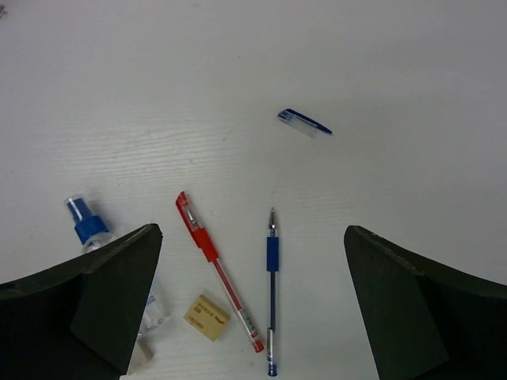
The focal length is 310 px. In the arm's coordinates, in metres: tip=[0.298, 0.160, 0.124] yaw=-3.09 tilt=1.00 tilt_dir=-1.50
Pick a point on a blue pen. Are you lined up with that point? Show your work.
Blue pen: pixel (272, 249)
Spot straight below the gripper: (257, 233)
Gap right in the picture ≈ 0.012 m
Gap up in the picture ≈ -0.014 m
Picture right, in the arm's axes = (cos(yaw), sin(yaw)) = (cos(-3.09), sin(-3.09)) = (-0.999, -0.052)
Picture up, in the arm's axes = (-sin(yaw), cos(yaw)) = (0.052, -0.999)
Move = gap right * picture right + gap up * picture up = 0.012 * (-0.999, -0.052) + (-0.014) * (0.052, -0.999) = (-0.013, 0.013) m
Goal = tip + move = (0.298, 0.160) + (-0.013, 0.013) = (0.285, 0.173) m
Length of the move = sqrt((-0.013)^2 + 0.013^2) = 0.018 m
Lined up (within 0.02 m)? 0.018 < 0.02, so yes
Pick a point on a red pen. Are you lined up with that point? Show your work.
Red pen: pixel (185, 207)
Spot straight below the gripper: (257, 233)
Gap right in the picture ≈ -0.062 m
Gap up in the picture ≈ 0.022 m
Picture right, in the arm's axes = (cos(yaw), sin(yaw)) = (cos(-3.09), sin(-3.09)) = (-0.999, -0.052)
Picture up, in the arm's axes = (-sin(yaw), cos(yaw)) = (0.052, -0.999)
Move = gap right * picture right + gap up * picture up = -0.062 * (-0.999, -0.052) + 0.022 * (0.052, -0.999) = (0.063, -0.019) m
Goal = tip + move = (0.298, 0.160) + (0.063, -0.019) = (0.361, 0.141) m
Length of the move = sqrt(0.063^2 + (-0.019)^2) = 0.066 m
Lined up (within 0.02 m)? 0.066 >= 0.02, so no
